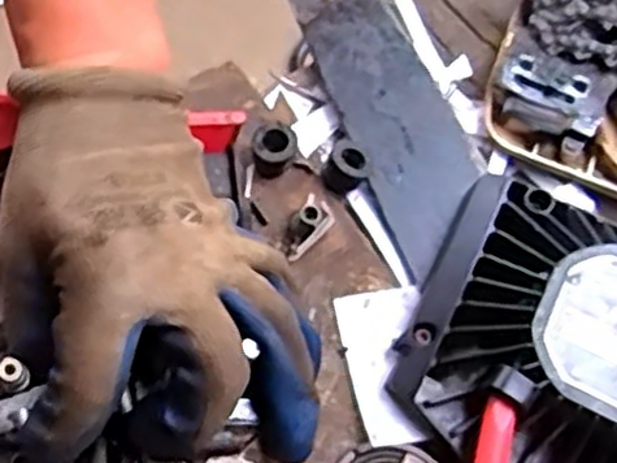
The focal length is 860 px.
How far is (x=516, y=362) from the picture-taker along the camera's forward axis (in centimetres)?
42.5

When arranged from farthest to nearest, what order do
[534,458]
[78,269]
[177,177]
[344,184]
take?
[344,184], [534,458], [177,177], [78,269]

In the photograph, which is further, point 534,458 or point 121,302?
point 534,458

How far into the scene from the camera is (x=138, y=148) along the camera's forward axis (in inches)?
11.76

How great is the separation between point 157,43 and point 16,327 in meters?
0.119

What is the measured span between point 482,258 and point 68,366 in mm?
247

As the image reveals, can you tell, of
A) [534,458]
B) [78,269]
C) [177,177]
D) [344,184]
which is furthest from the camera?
[344,184]

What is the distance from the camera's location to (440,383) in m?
0.449

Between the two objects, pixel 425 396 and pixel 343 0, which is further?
pixel 343 0

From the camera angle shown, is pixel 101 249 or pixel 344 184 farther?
pixel 344 184

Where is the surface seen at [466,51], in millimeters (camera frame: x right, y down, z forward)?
(98, -113, 549)

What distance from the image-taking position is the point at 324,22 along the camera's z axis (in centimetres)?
53.5

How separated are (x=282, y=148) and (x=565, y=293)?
0.539 feet

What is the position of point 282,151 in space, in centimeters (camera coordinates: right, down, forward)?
(-1.5, -4.5, 48.3)

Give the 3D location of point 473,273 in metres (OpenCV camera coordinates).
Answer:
(0.083, 0.021, 0.452)

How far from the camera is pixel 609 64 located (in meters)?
0.520

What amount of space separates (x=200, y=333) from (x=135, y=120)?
0.267ft

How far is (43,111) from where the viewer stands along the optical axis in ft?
0.972

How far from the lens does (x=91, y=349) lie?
0.890 feet

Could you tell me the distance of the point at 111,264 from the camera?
0.273m

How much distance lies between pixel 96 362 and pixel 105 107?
91mm

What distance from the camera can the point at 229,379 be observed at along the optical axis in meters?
0.284

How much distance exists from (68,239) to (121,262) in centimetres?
1.9
